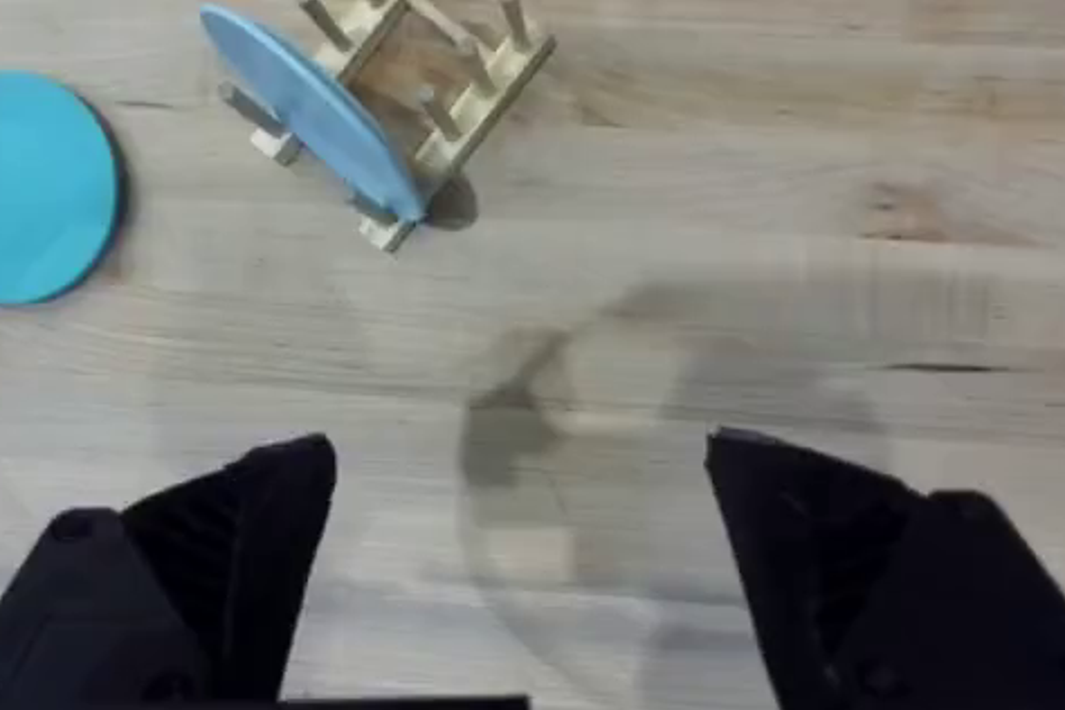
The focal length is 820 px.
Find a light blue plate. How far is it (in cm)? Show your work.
Position in the image: (7, 162)
Endpoints: (7, 73), (7, 302)
Size in pixels = 302 − 73 = 229 px
Actual size ≈ 11.3 cm
Depth = focal length × actual size / size in pixels = 820 × 11.3 / 229 = 40.5 cm
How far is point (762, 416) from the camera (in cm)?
39.1
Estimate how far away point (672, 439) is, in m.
0.40
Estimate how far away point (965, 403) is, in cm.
38.4
